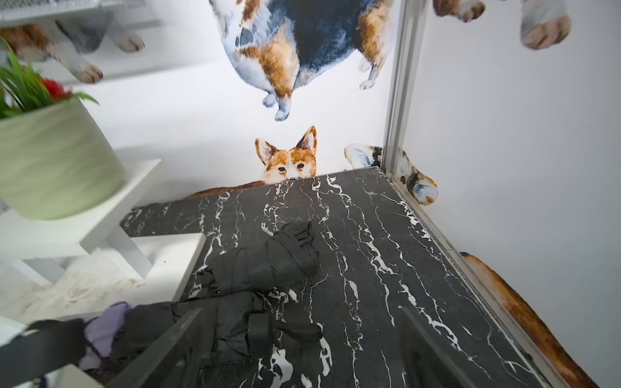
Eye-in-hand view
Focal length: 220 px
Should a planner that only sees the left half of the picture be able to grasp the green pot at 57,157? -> yes
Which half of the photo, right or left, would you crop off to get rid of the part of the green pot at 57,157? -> left
